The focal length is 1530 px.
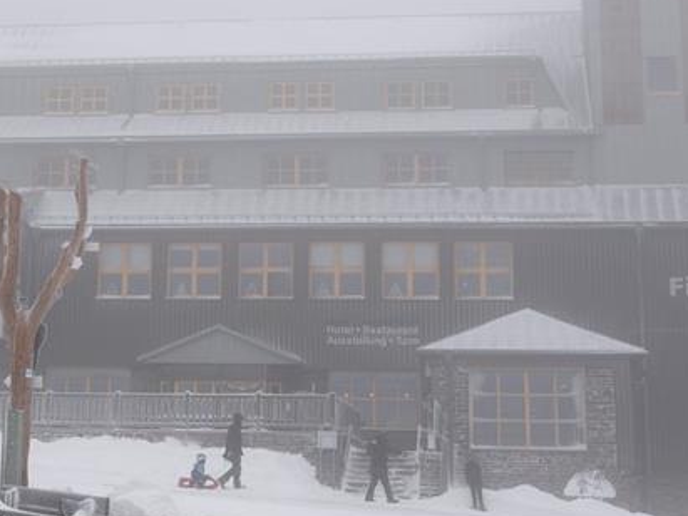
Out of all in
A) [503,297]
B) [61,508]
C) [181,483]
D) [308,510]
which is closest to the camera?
[61,508]

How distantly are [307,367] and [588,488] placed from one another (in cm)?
851

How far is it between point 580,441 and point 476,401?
96.8 inches

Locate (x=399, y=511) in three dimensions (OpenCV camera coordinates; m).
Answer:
(0.93, 4.35, 26.80)

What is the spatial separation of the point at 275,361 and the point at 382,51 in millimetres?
10506

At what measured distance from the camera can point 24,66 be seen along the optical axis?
4402 centimetres

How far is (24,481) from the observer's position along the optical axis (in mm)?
19431

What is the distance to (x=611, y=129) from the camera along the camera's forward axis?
4161 centimetres

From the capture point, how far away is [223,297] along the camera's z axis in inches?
1575

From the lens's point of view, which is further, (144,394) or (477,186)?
(477,186)

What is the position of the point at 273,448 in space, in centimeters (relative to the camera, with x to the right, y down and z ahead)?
(-154, 412, 3357)

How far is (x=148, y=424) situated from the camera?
1354 inches

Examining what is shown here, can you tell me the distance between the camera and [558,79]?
43.7 meters

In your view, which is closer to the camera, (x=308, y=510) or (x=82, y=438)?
(x=308, y=510)

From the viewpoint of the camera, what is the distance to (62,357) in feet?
130

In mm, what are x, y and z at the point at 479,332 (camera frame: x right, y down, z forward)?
(3129, 1716, 35975)

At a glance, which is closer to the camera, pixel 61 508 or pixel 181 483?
pixel 61 508

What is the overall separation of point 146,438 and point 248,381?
6.03 meters

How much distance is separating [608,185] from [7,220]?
24.3 metres

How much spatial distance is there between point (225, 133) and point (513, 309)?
938cm

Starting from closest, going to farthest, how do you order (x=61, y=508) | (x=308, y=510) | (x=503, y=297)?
(x=61, y=508) < (x=308, y=510) < (x=503, y=297)

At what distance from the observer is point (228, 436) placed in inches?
1235

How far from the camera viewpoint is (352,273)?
131 ft
